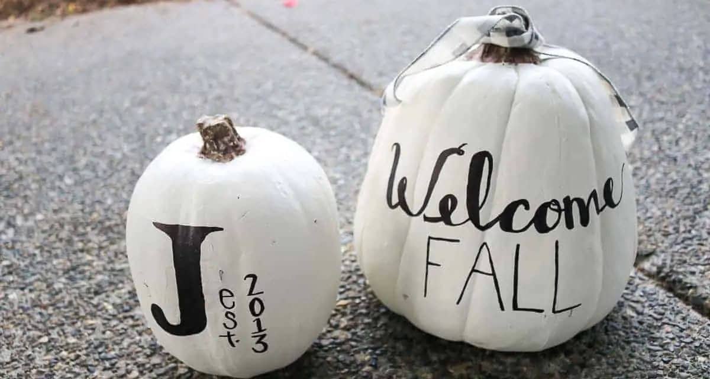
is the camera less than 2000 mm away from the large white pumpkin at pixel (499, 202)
yes

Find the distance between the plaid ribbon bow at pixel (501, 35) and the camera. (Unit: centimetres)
95.7 cm

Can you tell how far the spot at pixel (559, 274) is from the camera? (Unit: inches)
37.3 in

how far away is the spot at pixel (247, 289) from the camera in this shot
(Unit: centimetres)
91.1 cm

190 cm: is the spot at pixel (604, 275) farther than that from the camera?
no

